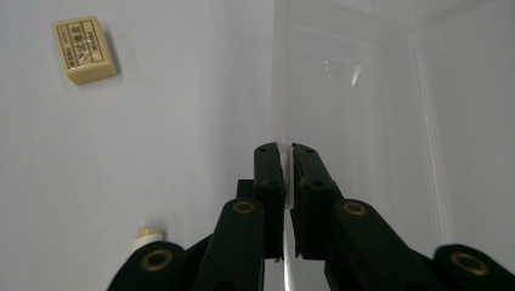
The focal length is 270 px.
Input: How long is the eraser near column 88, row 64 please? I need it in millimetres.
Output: roughly 36 mm
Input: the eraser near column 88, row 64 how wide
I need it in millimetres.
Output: roughly 23 mm
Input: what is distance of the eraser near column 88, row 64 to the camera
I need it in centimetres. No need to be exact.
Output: roughly 14 cm
